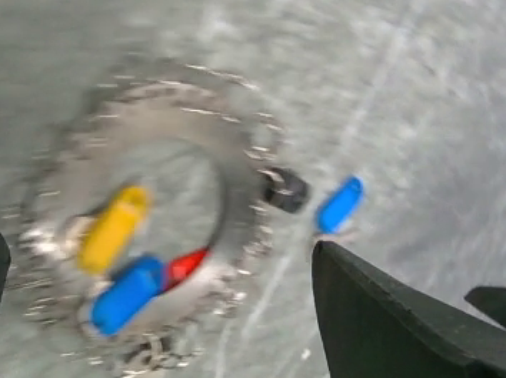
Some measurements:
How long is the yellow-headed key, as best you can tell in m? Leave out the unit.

0.047

